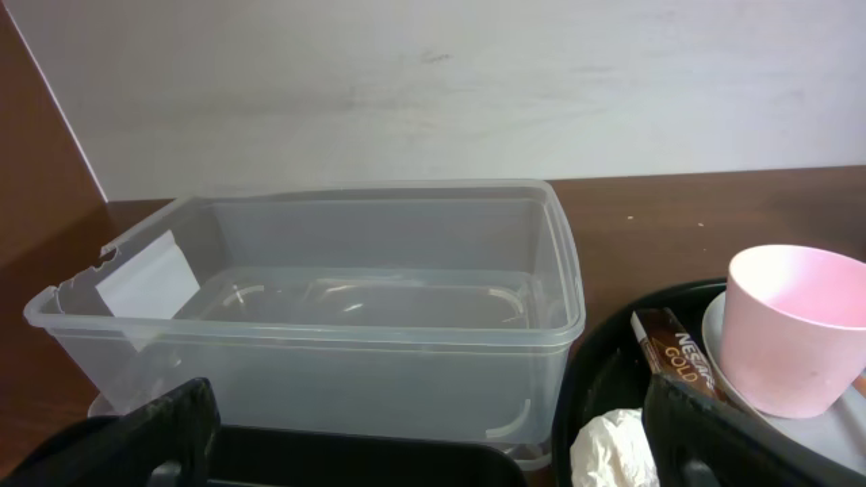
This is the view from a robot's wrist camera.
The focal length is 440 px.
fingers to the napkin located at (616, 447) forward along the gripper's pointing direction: 2.9 inches
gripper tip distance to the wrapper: 10.2 inches
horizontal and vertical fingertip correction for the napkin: 3.5 inches right, then 4.2 inches down
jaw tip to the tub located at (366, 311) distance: 11.6 inches
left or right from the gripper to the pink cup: Right
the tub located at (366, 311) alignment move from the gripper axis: 2.3 inches left, then 5.9 inches down
